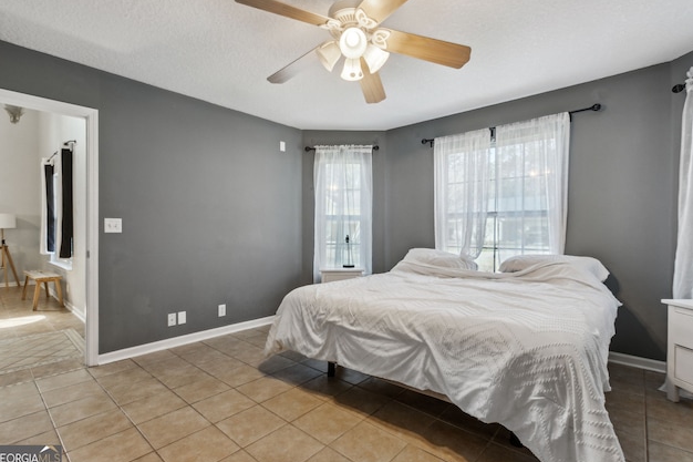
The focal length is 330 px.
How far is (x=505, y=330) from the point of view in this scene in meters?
1.59

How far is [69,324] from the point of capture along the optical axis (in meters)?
3.81

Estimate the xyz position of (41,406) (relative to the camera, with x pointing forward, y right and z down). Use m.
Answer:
(2.09, -1.98, 1.13)

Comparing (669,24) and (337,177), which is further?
(337,177)

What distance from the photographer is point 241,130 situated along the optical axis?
12.4ft

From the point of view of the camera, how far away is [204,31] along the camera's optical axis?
2199mm

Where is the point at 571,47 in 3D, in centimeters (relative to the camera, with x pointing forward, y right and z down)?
(242, 166, -136)

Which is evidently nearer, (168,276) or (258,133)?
(168,276)

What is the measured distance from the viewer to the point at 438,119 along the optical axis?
4013 mm

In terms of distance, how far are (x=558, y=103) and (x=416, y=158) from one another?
5.16ft

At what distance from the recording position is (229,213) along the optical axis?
12.0 feet

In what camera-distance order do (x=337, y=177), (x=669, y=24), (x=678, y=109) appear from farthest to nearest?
(x=337, y=177)
(x=678, y=109)
(x=669, y=24)

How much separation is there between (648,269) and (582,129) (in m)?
1.35

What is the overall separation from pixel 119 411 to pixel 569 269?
11.0 feet

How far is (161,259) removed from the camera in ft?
10.3

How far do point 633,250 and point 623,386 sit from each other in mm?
1136

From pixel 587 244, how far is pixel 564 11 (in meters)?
2.00

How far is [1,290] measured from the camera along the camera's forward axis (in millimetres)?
5479

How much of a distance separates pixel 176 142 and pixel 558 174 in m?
3.74

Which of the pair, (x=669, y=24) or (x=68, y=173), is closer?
(x=669, y=24)

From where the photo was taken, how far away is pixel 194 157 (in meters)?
3.37

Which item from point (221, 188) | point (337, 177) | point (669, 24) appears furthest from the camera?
point (337, 177)

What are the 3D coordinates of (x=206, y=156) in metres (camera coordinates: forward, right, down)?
(3.47, -1.50, -0.79)
